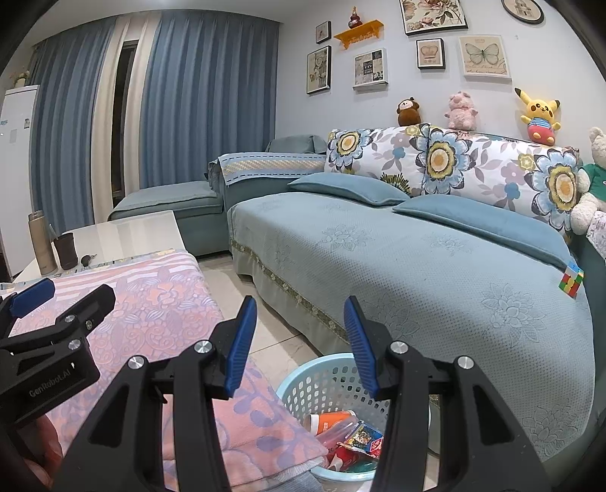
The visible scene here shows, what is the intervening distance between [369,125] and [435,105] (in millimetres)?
522

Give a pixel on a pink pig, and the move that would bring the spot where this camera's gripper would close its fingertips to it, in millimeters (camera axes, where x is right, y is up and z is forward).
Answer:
(460, 109), offset (768, 707, 663)

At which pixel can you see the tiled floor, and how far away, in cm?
(265, 326), 88.2 cm

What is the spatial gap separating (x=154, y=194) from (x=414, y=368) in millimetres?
1771

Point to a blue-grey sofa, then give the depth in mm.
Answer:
[417,272], 429 mm

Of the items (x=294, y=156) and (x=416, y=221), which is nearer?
(x=416, y=221)

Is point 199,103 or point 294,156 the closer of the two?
point 294,156

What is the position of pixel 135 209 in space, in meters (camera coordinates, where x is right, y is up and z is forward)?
(-0.939, 0.211, 1.050)

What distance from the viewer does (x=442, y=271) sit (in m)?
0.418

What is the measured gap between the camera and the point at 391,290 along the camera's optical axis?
0.431 metres

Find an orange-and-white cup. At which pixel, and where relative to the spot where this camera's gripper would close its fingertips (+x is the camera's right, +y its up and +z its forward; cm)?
(328, 420), offset (5.7, -34.9, 28.1)

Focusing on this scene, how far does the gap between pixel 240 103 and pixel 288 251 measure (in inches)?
85.49

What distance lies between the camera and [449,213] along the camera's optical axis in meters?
0.638

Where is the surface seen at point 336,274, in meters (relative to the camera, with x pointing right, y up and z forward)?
(0.082, -0.065, 0.556)

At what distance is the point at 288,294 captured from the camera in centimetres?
78.5

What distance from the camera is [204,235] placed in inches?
53.48

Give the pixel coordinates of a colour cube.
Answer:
(571,279)

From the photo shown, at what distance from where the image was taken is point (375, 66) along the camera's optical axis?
118.5cm

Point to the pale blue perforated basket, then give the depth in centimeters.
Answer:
(322, 382), 42.6 centimeters

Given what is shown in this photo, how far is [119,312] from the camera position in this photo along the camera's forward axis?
290mm

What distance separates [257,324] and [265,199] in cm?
58.0

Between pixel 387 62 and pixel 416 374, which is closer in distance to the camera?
pixel 416 374

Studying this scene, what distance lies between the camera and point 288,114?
2.150 metres
